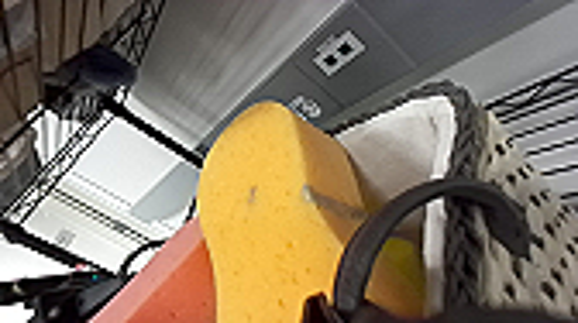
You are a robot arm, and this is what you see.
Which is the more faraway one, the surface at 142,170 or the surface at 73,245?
surface at 73,245

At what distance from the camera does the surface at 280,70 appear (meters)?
0.450

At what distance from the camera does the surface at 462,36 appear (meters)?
0.313

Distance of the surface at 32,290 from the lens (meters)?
0.375

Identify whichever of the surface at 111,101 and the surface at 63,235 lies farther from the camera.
surface at 63,235

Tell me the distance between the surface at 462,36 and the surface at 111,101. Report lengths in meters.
0.673

